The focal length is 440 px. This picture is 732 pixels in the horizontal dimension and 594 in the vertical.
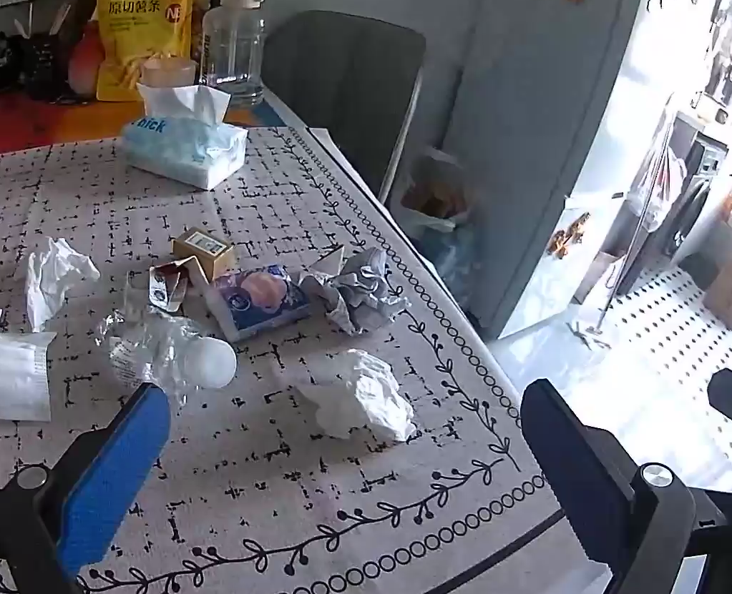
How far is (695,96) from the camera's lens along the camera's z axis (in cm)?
134.2

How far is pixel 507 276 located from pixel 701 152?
1098 mm

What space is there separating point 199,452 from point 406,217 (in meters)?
1.10

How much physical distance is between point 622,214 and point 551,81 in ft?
2.53

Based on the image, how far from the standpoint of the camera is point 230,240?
16.78 inches

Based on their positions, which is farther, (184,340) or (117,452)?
(184,340)

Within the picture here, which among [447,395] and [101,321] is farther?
[447,395]

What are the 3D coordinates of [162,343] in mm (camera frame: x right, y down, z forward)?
(-140, 34, 281)

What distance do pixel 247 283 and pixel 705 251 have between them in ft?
10.42

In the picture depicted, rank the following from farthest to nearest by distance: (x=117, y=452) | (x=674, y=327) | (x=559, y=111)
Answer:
(x=674, y=327)
(x=559, y=111)
(x=117, y=452)

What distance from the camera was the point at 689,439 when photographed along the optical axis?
1.30 m

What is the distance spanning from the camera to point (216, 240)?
14.83 inches

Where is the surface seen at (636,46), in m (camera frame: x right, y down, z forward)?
(0.710, -0.622, 0.836)

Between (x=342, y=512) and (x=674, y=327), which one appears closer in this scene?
(x=342, y=512)

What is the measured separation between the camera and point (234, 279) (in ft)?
1.16

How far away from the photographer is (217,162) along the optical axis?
0.47 meters

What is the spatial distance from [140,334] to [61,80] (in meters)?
0.72

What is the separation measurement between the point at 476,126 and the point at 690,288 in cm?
194.0

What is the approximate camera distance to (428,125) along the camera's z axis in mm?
1400

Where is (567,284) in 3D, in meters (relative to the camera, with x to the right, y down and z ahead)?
(0.744, -0.037, 1.505)

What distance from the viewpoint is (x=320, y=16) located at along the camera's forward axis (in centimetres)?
96.0

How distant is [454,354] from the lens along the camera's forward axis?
0.38 meters

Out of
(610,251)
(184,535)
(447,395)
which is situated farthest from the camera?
(610,251)
